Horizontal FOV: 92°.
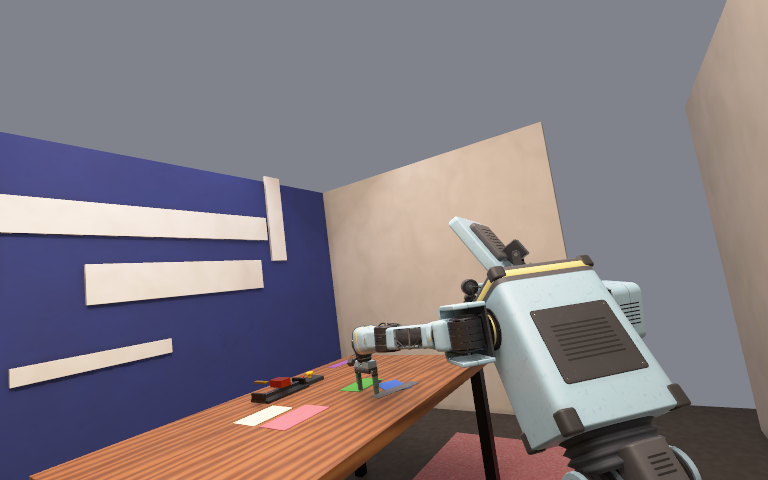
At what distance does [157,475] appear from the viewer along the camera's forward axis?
43.30 inches

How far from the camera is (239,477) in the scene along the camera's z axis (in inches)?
40.13

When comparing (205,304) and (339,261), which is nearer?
(205,304)

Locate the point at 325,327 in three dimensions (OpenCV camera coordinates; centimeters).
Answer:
(-64.2, 96.1, 405.9)

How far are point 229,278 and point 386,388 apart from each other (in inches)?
79.94

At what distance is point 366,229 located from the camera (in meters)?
4.040

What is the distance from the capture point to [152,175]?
2811 mm

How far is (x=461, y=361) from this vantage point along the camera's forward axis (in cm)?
107.4

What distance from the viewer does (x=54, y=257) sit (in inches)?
88.52

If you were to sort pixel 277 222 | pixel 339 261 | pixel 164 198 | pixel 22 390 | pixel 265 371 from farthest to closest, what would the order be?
1. pixel 339 261
2. pixel 277 222
3. pixel 265 371
4. pixel 164 198
5. pixel 22 390

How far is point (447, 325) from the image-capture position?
1117 mm

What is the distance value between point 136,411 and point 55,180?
1576 mm

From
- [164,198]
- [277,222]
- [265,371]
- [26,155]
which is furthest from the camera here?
[277,222]

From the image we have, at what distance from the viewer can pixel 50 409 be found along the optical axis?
2.117 metres

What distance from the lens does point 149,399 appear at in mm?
2537

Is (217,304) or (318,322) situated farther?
(318,322)

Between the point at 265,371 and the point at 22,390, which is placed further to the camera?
the point at 265,371

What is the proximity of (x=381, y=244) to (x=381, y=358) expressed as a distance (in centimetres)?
170.4

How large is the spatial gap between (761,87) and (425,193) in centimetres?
249.6

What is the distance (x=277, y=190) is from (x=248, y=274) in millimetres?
946

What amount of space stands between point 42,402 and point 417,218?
3.001 m

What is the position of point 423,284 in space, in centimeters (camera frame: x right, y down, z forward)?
(38.9, 43.8, 364.1)

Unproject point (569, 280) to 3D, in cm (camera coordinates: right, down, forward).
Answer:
(54.5, 11.9, 108.7)
